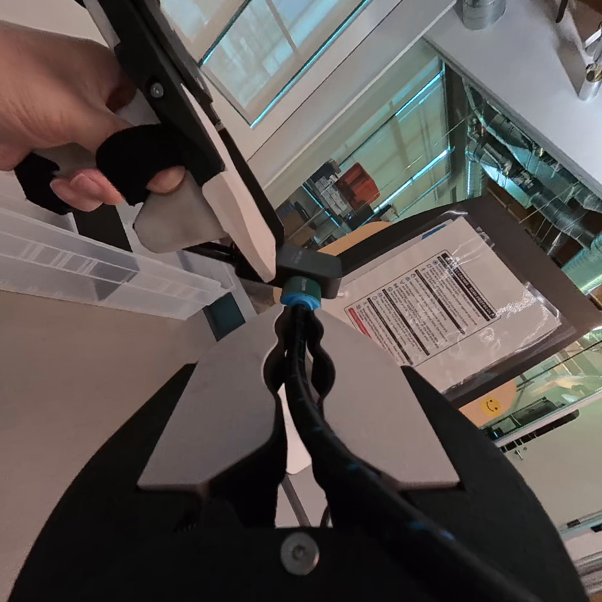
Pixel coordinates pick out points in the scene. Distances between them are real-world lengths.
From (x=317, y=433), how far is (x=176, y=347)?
42.3 cm

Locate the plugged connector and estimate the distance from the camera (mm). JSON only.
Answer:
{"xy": [300, 291], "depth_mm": 155}

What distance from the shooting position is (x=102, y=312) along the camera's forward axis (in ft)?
1.28

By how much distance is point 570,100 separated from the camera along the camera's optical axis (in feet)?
8.05

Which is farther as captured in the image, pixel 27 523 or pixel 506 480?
pixel 27 523

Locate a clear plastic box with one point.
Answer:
[45, 257]

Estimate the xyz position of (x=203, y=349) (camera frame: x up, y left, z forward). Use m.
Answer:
(-0.079, 0.152, 0.497)

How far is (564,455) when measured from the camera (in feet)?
11.12

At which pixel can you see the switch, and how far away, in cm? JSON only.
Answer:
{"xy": [308, 267], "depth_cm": 17.7}

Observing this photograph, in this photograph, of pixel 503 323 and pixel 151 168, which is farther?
pixel 503 323

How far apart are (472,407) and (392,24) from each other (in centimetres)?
373.9

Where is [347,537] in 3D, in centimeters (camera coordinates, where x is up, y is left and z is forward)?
(-3.8, -0.8, 4.9)

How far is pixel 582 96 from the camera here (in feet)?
7.88

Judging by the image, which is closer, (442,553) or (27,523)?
(442,553)

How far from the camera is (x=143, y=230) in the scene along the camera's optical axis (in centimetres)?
16.5

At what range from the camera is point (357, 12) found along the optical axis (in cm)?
298.5

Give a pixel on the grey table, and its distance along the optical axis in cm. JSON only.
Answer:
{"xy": [24, 381], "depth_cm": 27.3}

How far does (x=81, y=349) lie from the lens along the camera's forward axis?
13.19 inches

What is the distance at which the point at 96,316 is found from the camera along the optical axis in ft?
1.24

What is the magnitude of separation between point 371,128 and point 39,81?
15.249 feet

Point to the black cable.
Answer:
(300, 348)

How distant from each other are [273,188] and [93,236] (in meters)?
3.49
